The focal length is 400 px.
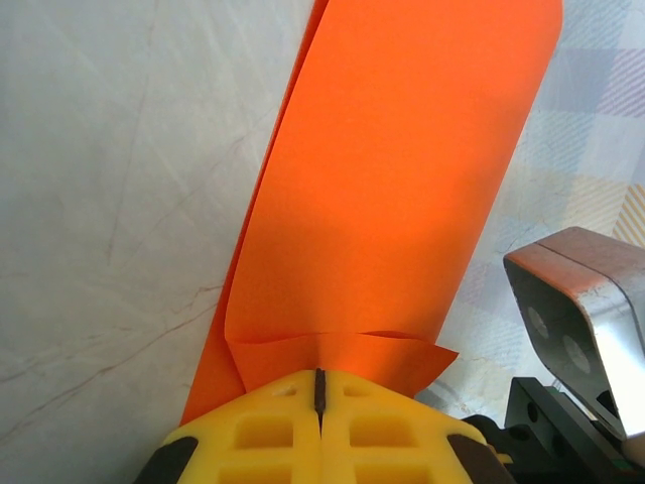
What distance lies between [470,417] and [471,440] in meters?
0.089

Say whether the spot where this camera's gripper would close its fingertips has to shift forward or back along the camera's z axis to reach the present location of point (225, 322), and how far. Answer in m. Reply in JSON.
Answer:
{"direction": "back", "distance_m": 0.024}

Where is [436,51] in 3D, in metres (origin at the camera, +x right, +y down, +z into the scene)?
(0.027, -0.044, 0.090)

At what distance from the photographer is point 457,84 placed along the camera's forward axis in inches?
3.94

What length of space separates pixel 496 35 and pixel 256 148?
86mm

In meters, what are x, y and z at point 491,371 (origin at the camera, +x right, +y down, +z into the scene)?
(0.104, 0.076, 0.234)

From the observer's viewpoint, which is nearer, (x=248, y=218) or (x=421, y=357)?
(x=248, y=218)

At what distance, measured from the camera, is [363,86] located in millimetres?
76

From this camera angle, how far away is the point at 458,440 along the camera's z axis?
0.202ft

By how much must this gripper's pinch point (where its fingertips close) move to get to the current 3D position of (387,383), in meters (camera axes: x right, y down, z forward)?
(0.021, 0.008, 0.029)

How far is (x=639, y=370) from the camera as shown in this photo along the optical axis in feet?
0.282

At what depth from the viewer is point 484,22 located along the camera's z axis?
0.101 metres

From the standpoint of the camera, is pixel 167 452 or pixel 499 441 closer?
pixel 167 452

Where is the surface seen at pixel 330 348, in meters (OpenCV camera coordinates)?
(0.003, 0.025, 0.094)

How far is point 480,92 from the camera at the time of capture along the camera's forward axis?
11.1 centimetres

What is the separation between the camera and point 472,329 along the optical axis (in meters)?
0.178

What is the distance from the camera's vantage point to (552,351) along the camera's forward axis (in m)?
0.114

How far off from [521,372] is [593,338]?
0.263 meters

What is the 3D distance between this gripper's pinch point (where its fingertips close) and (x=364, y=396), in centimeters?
1.9

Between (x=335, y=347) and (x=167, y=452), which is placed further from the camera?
(x=335, y=347)

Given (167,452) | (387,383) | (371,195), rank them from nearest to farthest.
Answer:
(167,452), (371,195), (387,383)

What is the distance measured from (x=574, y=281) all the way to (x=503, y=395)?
0.229 metres

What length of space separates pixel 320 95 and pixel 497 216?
11.6 centimetres

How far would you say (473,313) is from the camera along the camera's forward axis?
0.173 meters

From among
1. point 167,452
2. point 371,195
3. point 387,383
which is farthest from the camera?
point 387,383

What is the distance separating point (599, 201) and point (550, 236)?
0.305m

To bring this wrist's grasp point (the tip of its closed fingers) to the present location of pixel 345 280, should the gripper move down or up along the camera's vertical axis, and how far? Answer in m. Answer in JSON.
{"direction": "up", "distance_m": 0.027}
